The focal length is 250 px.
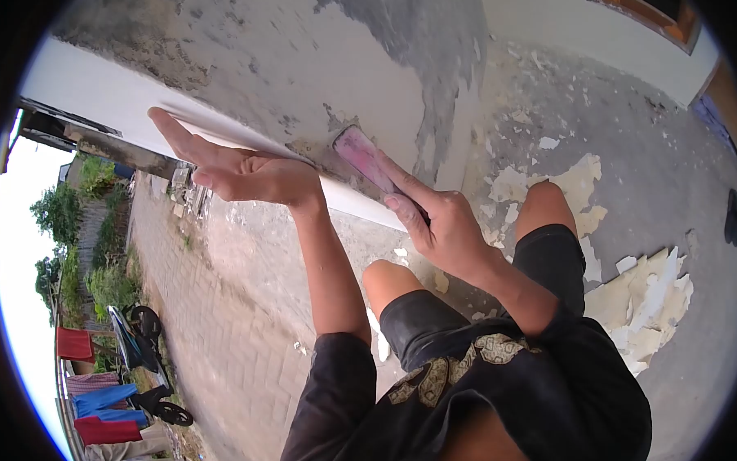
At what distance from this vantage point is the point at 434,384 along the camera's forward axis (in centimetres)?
27.3

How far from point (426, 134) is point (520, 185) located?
0.45 metres

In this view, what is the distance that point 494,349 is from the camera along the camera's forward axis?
0.869 ft

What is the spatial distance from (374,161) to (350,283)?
0.15m

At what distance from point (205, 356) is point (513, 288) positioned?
2238 millimetres

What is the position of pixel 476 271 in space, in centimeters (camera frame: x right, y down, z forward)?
(10.7, 4.1, 23.0)

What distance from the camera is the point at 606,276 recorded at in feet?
1.61

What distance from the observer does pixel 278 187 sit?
0.530ft

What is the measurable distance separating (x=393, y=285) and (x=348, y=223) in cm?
46.8

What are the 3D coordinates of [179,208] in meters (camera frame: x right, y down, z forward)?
(-2.000, -0.229, 2.088)

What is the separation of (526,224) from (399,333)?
1.252 ft

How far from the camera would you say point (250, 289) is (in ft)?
4.29

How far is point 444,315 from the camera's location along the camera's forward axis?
554 millimetres

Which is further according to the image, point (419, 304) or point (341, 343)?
point (419, 304)

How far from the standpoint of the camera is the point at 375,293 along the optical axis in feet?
2.11

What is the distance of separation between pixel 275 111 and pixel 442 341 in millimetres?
497

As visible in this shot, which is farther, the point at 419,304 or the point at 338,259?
the point at 419,304

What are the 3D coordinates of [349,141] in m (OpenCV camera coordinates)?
(-0.017, -0.079, 0.214)

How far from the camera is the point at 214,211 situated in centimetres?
162.4

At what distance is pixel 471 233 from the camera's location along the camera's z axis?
223mm
